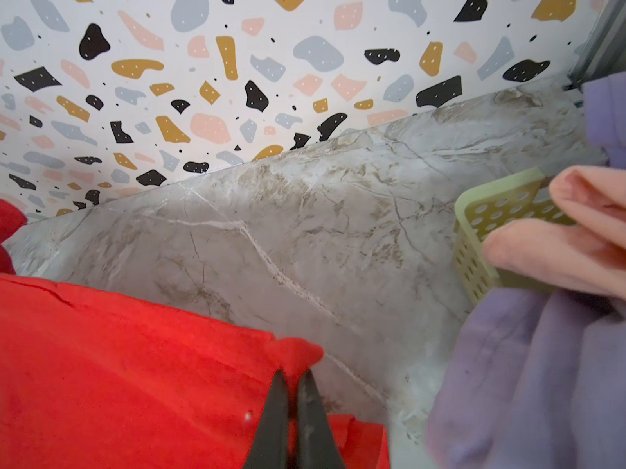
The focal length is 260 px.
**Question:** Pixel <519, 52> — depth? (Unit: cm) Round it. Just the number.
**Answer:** 34

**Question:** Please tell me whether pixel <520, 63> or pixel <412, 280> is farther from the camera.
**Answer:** pixel <520, 63>

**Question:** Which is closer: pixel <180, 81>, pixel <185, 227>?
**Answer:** pixel <180, 81>

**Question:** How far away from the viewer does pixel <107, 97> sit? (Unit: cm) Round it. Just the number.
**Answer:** 35

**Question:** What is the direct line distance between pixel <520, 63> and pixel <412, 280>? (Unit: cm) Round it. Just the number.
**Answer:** 30

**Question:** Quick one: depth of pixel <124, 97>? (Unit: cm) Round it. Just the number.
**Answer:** 35

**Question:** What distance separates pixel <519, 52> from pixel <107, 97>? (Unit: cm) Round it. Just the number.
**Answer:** 53

